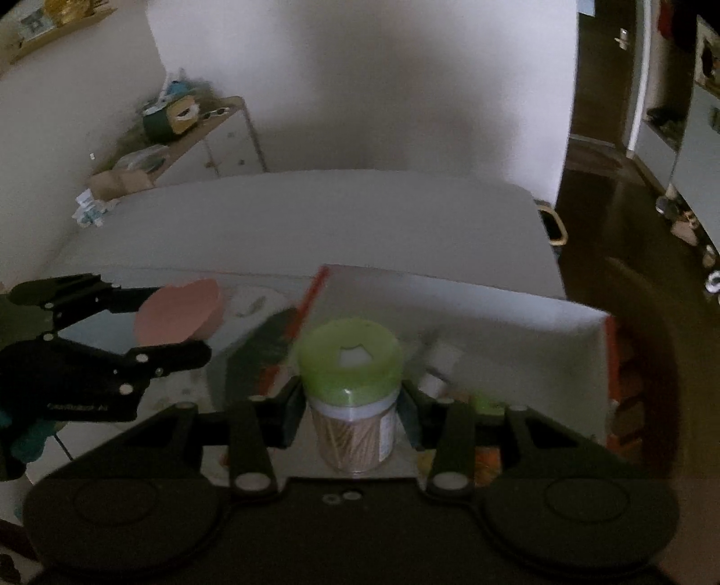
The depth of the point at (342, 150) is 1.26 meters.
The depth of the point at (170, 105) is 0.90 meters.
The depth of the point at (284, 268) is 0.48 meters.
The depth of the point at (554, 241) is 1.06 meters.
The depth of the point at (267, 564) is 0.04 meters.
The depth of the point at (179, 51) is 0.95 meters.
